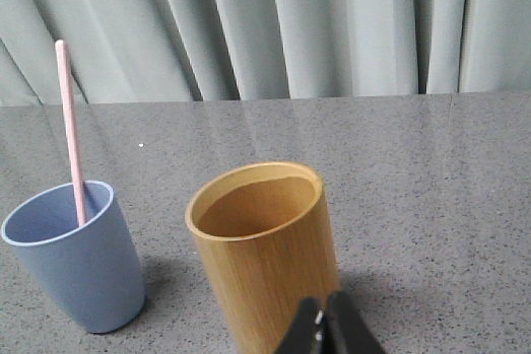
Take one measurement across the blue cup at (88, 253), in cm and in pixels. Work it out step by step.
Physical size ≈ 11.9 cm
Opposite edges: (42, 193), (136, 315)
Size in the image = sqrt((136 - 42)^2 + (315 - 193)^2) = 154 px
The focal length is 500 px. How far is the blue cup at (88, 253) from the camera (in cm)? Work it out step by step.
Distance from the camera = focal length * physical size / size in the image = 500 * 11.9 / 154 = 38.6 cm
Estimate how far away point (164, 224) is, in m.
0.515
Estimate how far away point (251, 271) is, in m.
0.275
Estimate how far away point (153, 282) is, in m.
0.441
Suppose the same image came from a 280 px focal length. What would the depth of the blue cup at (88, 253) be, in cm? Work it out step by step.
Distance from the camera = focal length * physical size / size in the image = 280 * 11.9 / 154 = 21.6 cm
